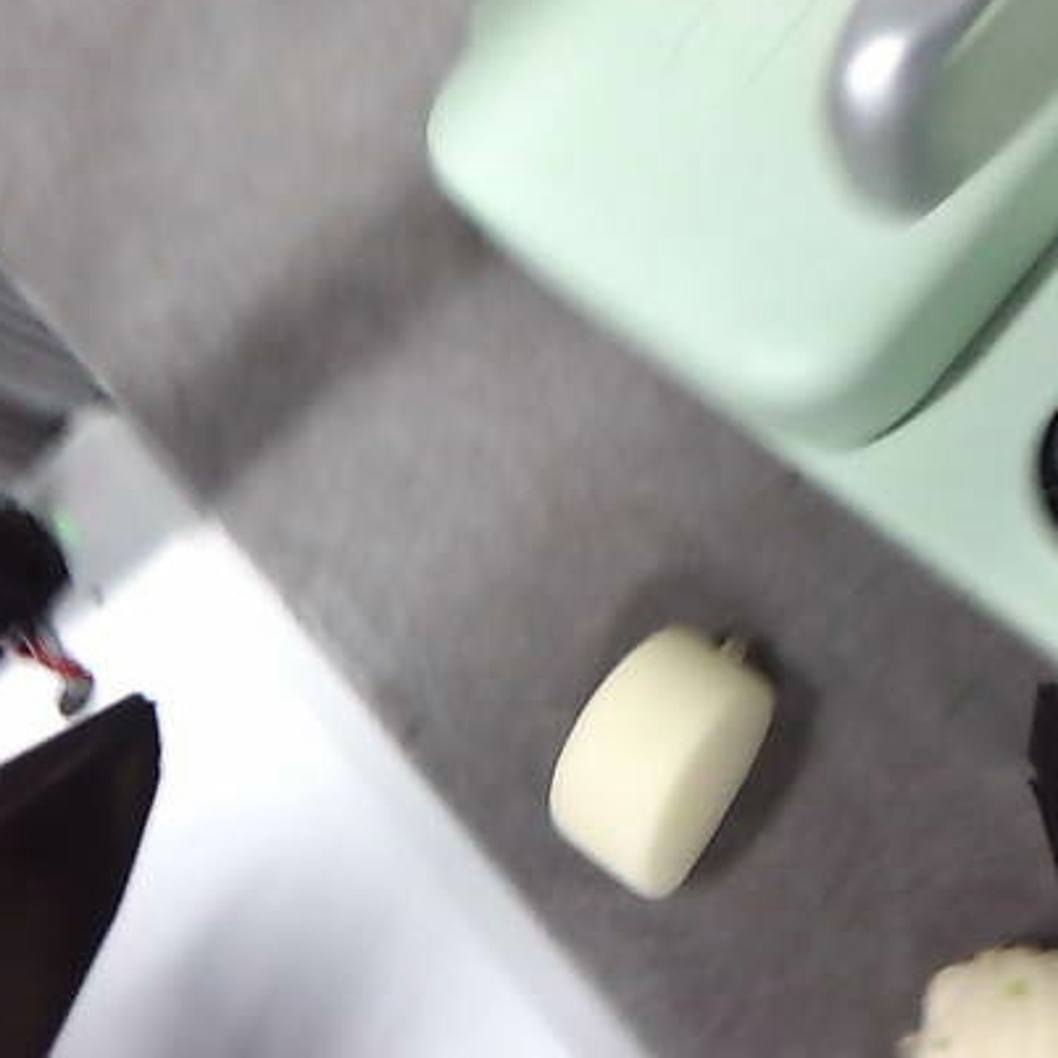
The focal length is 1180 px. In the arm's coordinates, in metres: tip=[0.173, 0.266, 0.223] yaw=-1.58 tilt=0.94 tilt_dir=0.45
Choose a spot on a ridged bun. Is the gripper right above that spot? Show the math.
Ridged bun: pixel (1022, 1025)
Where the gripper would land: (1029, 886)
Gap right in the picture ≈ 0.000 m
Gap up in the picture ≈ -0.028 m
Picture right, in the arm's axes = (cos(yaw), sin(yaw)) = (cos(-1.58), sin(-1.58)) = (-0.009, -1.000)
Picture up, in the arm's axes = (-sin(yaw), cos(yaw)) = (1.000, -0.009)
Move = gap right × picture right + gap up × picture up = 0.000 × (-0.009, -1.000) + (-0.028) × (1.000, -0.009) = (-0.028, 0.000) m
New position = tip + move = (0.173, 0.266) + (-0.028, 0.000) = (0.145, 0.266) m
Distance to move = √((-0.028)² + 0.000²) = 0.028 m
Lined up (within 0.02 m)? 0.028 ≥ 0.02, so no
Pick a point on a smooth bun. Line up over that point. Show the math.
Smooth bun: pixel (659, 759)
Where the gripper would land: (1029, 886)
Gap right in the picture ≈ -0.073 m
Gap up in the picture ≈ 0.028 m
Picture right, in the arm's axes = (cos(yaw), sin(yaw)) = (cos(-1.58), sin(-1.58)) = (-0.009, -1.000)
Picture up, in the arm's axes = (-sin(yaw), cos(yaw)) = (1.000, -0.009)
Move = gap right × picture right + gap up × picture up = -0.073 × (-0.009, -1.000) + 0.028 × (1.000, -0.009) = (0.029, 0.073) m
New position = tip + move = (0.173, 0.266) + (0.029, 0.073) = (0.202, 0.339) m
Distance to move = √(0.029² + 0.073²) = 0.079 m
Lined up before the move (within 0.02 m)? 0.079 ≥ 0.02, so no
